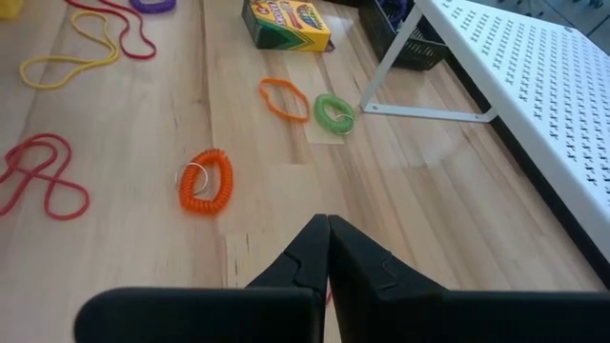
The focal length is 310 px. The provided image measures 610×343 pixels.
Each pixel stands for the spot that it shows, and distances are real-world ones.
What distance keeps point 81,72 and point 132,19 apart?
0.331 ft

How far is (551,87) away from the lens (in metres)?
0.225

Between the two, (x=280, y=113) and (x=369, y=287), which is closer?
(x=369, y=287)

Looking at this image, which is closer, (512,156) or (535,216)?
(535,216)

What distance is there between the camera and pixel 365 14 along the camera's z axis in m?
0.479

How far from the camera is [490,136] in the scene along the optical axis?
42.1 centimetres

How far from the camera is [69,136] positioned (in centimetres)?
23.9

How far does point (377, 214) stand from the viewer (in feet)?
0.936

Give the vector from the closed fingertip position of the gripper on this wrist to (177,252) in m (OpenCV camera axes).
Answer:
(-0.097, 0.037, 0.105)

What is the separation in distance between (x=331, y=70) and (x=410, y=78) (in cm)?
12.9

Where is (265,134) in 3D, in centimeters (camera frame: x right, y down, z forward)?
(-3.6, -3.7, 30.0)

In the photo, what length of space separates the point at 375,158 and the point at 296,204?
0.110m

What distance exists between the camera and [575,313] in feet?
0.112

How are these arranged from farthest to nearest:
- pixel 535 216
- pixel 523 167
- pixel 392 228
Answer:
pixel 523 167
pixel 535 216
pixel 392 228

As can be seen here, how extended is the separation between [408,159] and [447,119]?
0.386 feet

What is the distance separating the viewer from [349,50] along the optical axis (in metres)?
0.438

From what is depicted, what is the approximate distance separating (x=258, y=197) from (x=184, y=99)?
4.89 inches

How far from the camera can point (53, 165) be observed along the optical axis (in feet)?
0.731

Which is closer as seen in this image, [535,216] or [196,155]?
[196,155]

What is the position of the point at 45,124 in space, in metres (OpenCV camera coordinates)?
(-0.200, -0.038, 0.239)

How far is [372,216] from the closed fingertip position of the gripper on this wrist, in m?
0.182

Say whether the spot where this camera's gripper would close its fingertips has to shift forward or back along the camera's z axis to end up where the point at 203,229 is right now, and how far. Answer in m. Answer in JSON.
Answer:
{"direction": "forward", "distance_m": 0.119}

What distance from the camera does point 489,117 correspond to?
0.435 metres

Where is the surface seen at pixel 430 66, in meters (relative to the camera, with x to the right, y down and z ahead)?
(0.188, -0.157, 0.453)

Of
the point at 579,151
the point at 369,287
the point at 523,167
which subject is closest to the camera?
the point at 369,287

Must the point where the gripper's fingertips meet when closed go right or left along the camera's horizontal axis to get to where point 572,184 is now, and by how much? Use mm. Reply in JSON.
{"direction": "right", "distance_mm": 135}

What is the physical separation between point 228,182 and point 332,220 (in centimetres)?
16.5
